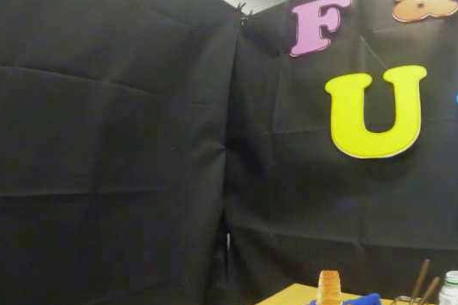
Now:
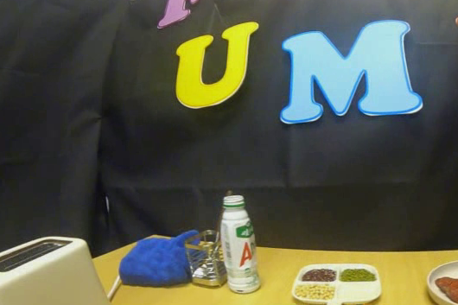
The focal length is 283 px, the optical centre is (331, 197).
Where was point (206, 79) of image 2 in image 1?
[370, 125]
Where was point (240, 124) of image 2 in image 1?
[411, 180]
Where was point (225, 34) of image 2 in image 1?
[387, 75]
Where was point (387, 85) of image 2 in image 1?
out of view
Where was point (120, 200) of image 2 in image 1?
[248, 240]
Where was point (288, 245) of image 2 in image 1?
hidden
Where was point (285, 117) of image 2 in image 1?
out of view
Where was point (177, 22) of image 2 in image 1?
[315, 51]
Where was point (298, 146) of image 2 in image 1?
out of view
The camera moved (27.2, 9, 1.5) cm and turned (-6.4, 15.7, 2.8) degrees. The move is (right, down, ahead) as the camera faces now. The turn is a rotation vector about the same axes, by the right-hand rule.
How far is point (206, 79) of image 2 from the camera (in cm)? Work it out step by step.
Match in image 1: (370, 125)
Lens distortion: too large to triangulate
Depth ~ 73.8 cm
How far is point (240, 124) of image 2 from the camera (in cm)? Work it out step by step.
Match in image 1: (411, 180)
Lens distortion: too large to triangulate
Depth ~ 73.2 cm
